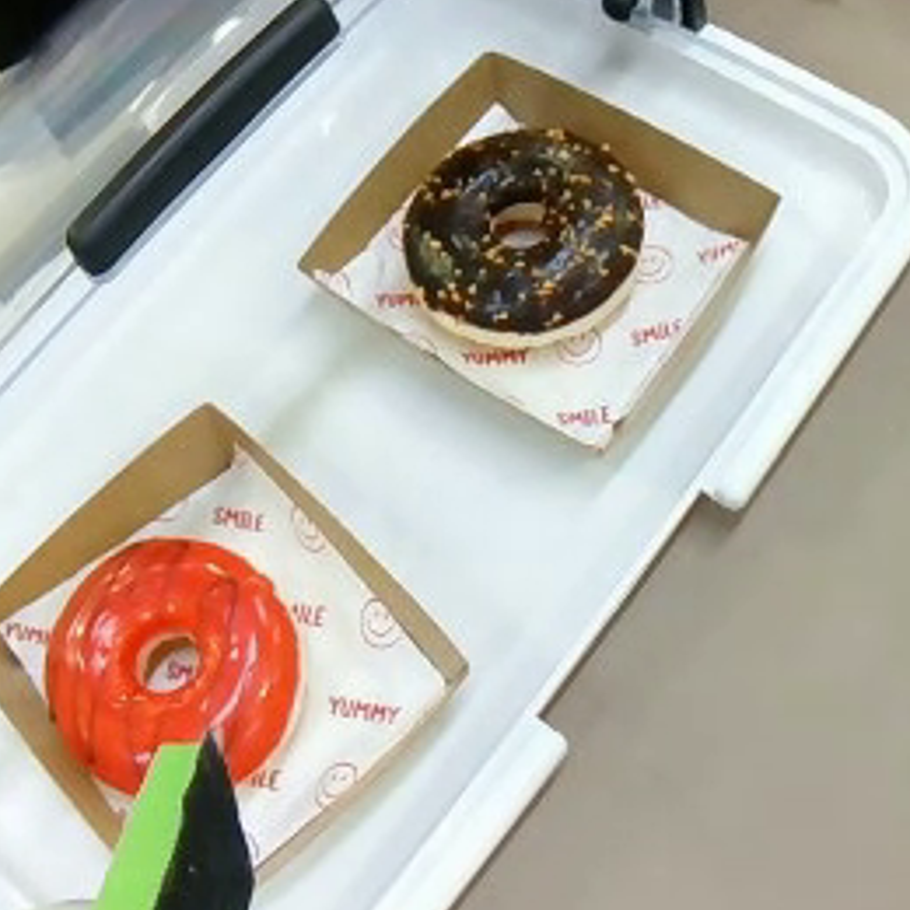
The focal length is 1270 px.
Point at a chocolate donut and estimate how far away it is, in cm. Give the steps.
Location: (526, 232)
Edge pixels: (404, 238), (642, 238)
Apparent span = 642 - 404 = 238 px
Physical span ≈ 9.1 cm
Depth = focal length · physical span / apparent span = 1270 · 9.1 / 238 = 48.6 cm
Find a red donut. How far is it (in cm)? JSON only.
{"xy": [159, 593], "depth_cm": 42.2}
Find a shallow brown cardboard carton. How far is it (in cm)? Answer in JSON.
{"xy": [673, 166], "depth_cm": 50.6}
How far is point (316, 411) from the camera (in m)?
0.48
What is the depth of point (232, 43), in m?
0.34
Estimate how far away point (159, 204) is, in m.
0.30
